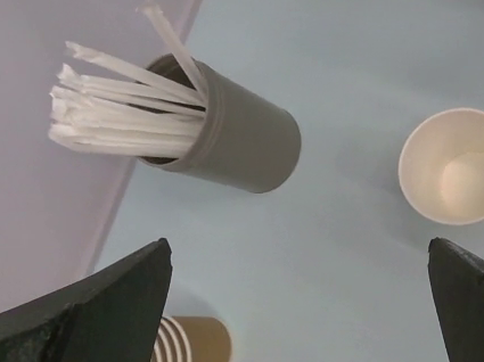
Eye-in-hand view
the grey holder near (237, 137) side relative to gripper (left/right):
left
camera depth of the grey holder near (237, 137):
40.9cm
